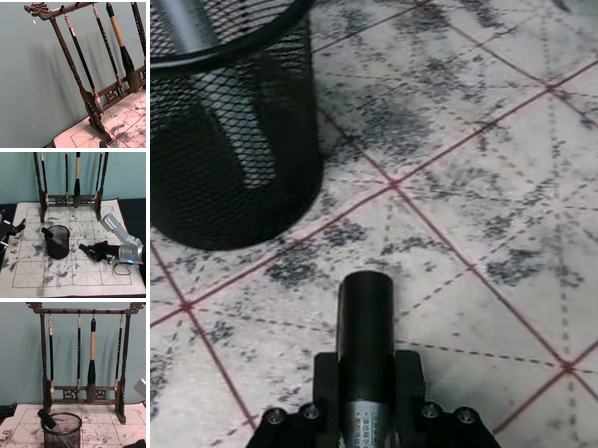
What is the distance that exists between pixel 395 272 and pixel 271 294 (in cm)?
4.9

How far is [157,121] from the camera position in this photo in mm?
157

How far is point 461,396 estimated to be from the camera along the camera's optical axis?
184 mm

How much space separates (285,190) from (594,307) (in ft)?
0.417

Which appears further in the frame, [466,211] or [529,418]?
[466,211]

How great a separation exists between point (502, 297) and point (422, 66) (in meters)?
0.138

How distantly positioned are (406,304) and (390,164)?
70 millimetres

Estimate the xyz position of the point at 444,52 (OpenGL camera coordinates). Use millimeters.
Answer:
(38, 94, -286)

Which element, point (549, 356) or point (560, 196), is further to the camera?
point (560, 196)

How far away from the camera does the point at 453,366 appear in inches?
7.49

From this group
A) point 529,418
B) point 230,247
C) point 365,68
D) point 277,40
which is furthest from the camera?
point 365,68

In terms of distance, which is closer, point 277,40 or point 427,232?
point 277,40

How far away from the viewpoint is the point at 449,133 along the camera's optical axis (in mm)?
252

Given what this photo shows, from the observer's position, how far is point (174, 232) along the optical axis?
20.8 centimetres

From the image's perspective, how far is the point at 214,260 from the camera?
210 mm

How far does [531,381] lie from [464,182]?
0.295ft

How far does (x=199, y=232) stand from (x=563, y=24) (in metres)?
0.236

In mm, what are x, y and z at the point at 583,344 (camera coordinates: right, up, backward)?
(77, -44, -197)

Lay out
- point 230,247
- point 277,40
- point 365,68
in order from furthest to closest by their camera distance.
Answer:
point 365,68, point 230,247, point 277,40

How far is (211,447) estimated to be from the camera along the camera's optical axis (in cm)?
17.1

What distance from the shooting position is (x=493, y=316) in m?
0.201

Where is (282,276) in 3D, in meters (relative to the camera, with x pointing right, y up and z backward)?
(-0.036, -0.021, -0.207)

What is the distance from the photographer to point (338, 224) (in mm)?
222
